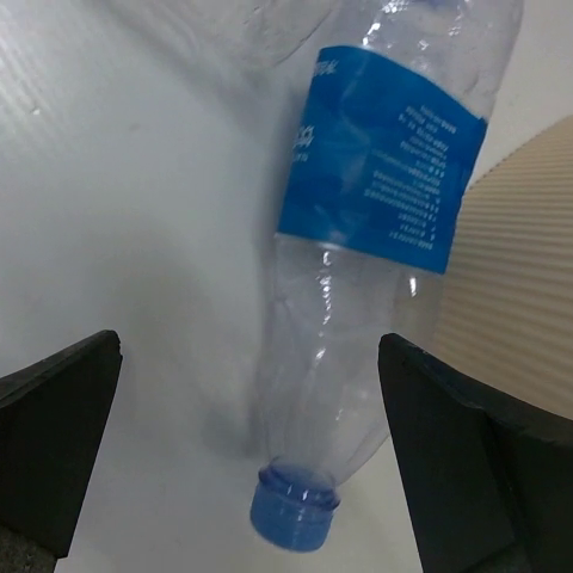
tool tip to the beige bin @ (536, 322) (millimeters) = 112
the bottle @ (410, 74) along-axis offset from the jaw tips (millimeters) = 70
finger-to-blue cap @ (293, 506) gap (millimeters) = 74
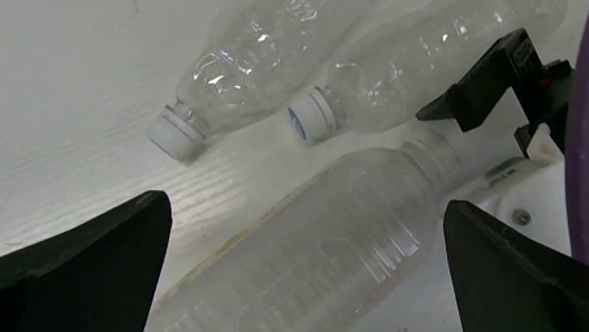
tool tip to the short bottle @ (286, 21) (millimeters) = 246
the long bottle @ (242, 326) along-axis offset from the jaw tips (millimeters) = 16
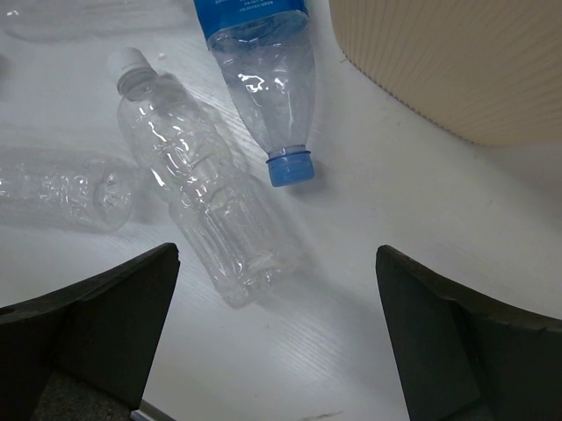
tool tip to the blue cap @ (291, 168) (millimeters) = 104
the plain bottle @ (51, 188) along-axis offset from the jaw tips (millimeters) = 129
